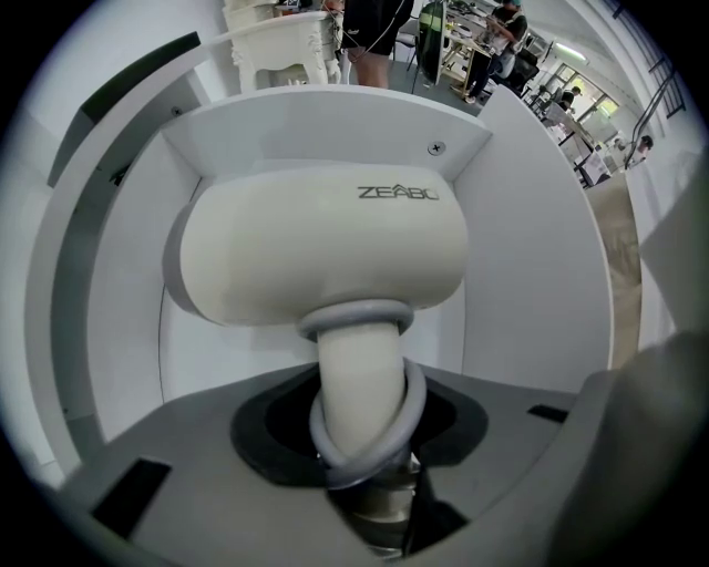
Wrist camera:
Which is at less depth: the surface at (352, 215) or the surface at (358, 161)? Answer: The surface at (352, 215).
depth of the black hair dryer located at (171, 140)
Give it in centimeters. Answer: No black hair dryer in view.
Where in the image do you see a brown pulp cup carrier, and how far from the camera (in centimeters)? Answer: Not in frame.
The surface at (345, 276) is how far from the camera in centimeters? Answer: ~6.3 cm.
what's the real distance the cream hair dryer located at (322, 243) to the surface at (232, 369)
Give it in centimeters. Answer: ~12.1 cm.
